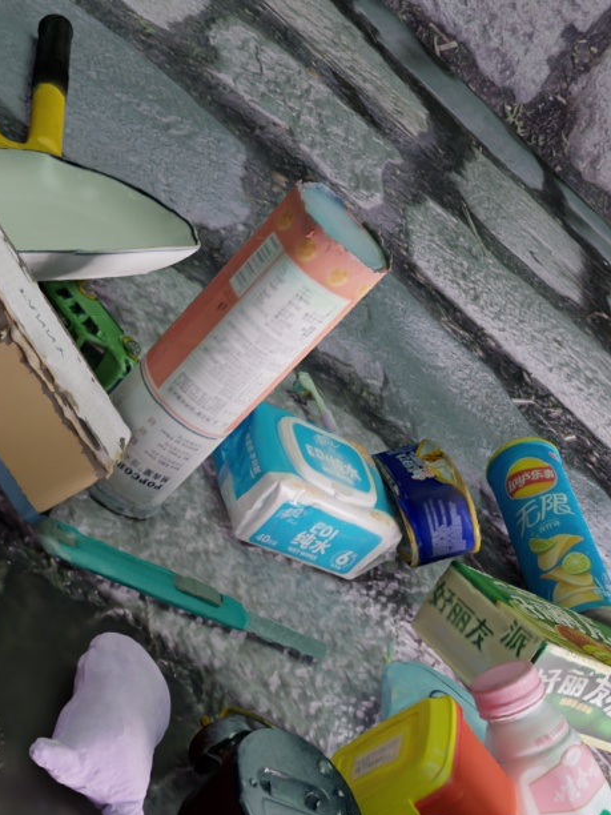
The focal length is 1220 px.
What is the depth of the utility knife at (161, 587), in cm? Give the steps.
Edges: (32, 528), (325, 654)
True span parallel to the image plane ≈ 18.5 cm
Span in the image = √((325 − 32)² + (654 − 528)²) = 319 px
Depth = focal length × true span / span in the image = 1220 × 18.5 / 319 = 70.8 cm
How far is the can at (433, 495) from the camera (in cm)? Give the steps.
Edges: (412, 444), (445, 559)
True span parallel to the image plane ≈ 8.8 cm
Span in the image = √((445 − 412)² + (559 − 444)²) = 120 px
Depth = focal length × true span / span in the image = 1220 × 8.8 / 120 = 89.5 cm
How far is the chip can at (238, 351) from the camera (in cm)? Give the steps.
Edges: (353, 216), (89, 491)
True span parallel to the image plane ≈ 21.8 cm
Span in the image = √((353 − 89)² + (491 − 216)²) = 381 px
Depth = focal length × true span / span in the image = 1220 × 21.8 / 381 = 69.8 cm
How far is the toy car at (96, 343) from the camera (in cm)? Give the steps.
Edges: (47, 281), (113, 389)
True span parallel to the image plane ≈ 8.1 cm
Span in the image = √((113 − 47)² + (389 − 281)²) = 127 px
Depth = focal length × true span / span in the image = 1220 × 8.1 / 127 = 77.8 cm
